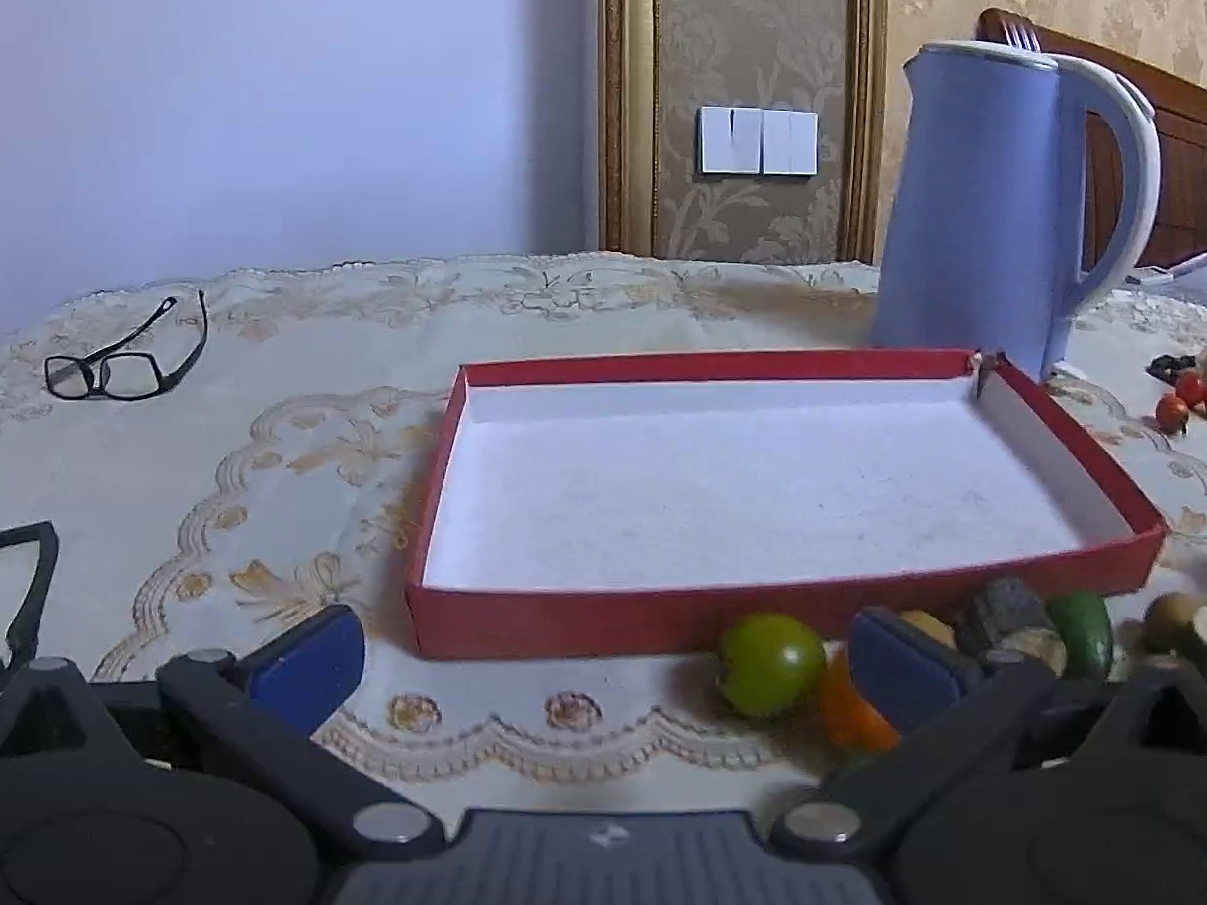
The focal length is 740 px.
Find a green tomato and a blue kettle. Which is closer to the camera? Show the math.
Green tomato: at (774, 661), depth ≈ 21.3 cm
Blue kettle: at (983, 255), depth ≈ 42.2 cm
Depths: 21.3 < 42.2
Closer to the camera: green tomato
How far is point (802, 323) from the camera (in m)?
0.549
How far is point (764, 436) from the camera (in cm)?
38.4
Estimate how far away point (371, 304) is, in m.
0.585
